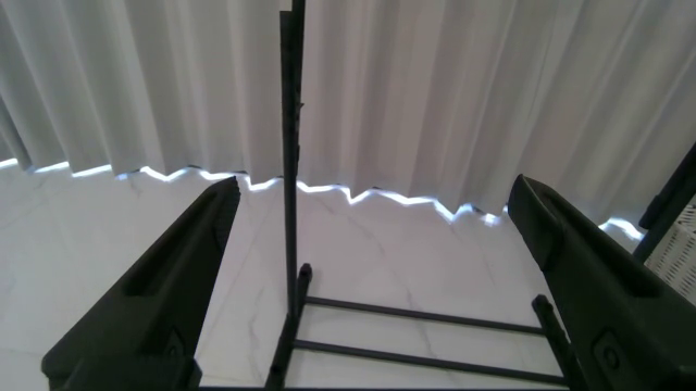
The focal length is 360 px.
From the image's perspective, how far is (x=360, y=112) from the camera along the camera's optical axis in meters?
1.309

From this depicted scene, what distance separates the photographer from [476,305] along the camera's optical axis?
105.9 cm

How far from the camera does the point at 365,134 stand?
1368 mm

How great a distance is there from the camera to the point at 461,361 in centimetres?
90.0

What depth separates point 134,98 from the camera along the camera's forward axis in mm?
1340

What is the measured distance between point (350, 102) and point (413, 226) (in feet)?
1.730

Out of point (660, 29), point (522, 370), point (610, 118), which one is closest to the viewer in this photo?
point (522, 370)

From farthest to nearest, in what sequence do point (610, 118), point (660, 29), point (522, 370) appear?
point (610, 118), point (660, 29), point (522, 370)

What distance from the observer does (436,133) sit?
135.5 cm

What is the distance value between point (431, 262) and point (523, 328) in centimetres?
33.4

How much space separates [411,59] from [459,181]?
504 mm

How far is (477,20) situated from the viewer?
112.3 centimetres

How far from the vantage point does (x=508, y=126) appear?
50.37 inches

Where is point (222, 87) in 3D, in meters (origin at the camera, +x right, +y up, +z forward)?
(-0.469, 0.419, 1.325)

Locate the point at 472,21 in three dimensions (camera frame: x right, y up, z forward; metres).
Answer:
(0.406, 0.573, 1.130)

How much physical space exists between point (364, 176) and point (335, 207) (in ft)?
0.604

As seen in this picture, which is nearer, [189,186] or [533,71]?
[533,71]

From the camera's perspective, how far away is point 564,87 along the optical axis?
121.5cm

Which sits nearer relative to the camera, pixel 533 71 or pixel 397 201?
pixel 533 71

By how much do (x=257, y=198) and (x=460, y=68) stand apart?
0.904 metres

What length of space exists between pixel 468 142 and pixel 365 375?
2.897 feet

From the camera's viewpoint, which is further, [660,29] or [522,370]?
[660,29]

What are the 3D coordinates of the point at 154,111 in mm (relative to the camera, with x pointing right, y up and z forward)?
(-737, 335, 1346)
